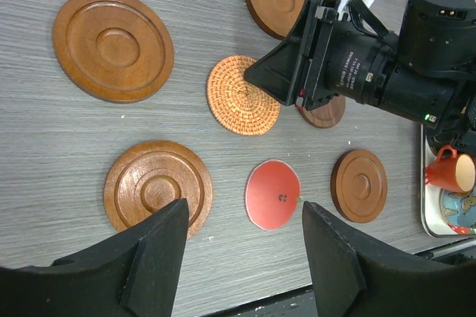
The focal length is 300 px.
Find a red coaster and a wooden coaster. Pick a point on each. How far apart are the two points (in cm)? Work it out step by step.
Red coaster: pixel (272, 194), depth ~ 37.7 cm
Wooden coaster: pixel (158, 187), depth ~ 30.5 cm
Offset in the image plane ~ 12.4 cm
Depth offset = 37.7 - 30.5 = 7.2 cm
Straight-line distance = sqrt(offset in the image plane**2 + depth offset**2) = sqrt(12.4**2 + 7.2**2) = 14.3 cm
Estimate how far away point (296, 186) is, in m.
0.395
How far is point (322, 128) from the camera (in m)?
0.420
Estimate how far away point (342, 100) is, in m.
0.436
